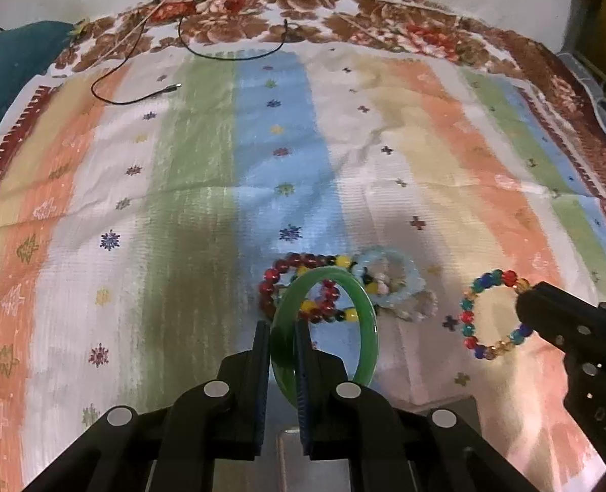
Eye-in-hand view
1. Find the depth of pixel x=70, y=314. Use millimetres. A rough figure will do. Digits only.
234
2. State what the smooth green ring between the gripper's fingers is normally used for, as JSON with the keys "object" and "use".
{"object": "green bangle", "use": "worn around the wrist as jewelry"}
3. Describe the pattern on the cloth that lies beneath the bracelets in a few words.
Multicolored stripes with small scattered motifs
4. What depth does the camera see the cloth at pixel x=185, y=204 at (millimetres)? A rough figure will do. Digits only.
316
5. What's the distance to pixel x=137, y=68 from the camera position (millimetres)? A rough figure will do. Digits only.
481
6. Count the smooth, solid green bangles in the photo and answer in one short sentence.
There is one smooth, solid green bangle.
